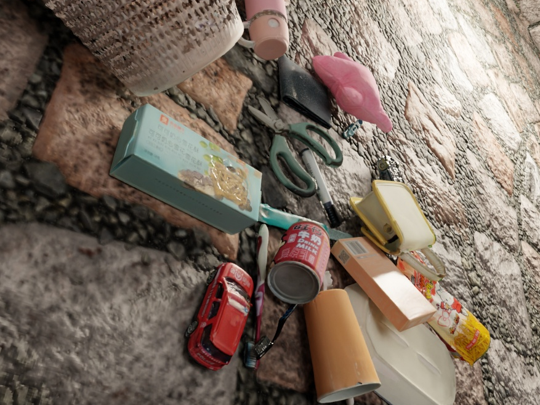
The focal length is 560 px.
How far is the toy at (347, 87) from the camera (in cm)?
101.7
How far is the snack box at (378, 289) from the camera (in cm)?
81.6
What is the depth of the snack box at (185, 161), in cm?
64.7
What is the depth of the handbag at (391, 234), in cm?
91.0
